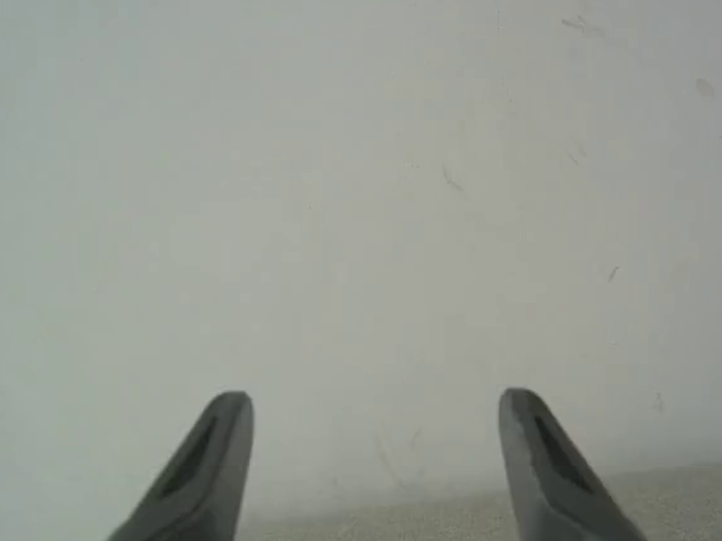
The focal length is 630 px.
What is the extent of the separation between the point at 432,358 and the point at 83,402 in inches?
13.16

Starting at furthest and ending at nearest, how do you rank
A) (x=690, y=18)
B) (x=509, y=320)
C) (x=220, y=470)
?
1. (x=509, y=320)
2. (x=690, y=18)
3. (x=220, y=470)

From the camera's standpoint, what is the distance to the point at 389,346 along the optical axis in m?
0.550

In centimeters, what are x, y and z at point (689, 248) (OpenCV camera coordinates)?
(26.5, -1.8, 49.2)

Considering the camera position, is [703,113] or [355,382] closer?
[703,113]

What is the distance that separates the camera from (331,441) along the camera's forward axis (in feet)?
1.918

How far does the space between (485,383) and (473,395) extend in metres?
0.016

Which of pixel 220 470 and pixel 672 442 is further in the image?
pixel 672 442

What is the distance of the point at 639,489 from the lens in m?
0.390

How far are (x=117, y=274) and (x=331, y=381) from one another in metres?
0.209

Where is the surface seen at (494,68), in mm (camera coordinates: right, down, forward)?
(100, -151, 475)

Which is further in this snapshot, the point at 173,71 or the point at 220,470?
the point at 173,71

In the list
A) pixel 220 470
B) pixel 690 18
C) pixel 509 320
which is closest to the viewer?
pixel 220 470

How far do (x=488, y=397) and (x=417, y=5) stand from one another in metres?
0.326

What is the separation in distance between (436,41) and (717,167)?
237 mm

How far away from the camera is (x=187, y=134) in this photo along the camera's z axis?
51.8 cm

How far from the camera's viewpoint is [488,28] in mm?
468

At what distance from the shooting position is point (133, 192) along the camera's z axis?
1.764 feet

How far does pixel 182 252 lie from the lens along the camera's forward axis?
547 millimetres

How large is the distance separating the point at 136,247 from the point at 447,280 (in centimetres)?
26.7

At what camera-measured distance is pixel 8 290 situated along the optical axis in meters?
0.579

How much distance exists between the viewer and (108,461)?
0.620m

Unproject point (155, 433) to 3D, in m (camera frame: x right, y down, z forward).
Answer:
(-0.197, 0.157, 0.605)
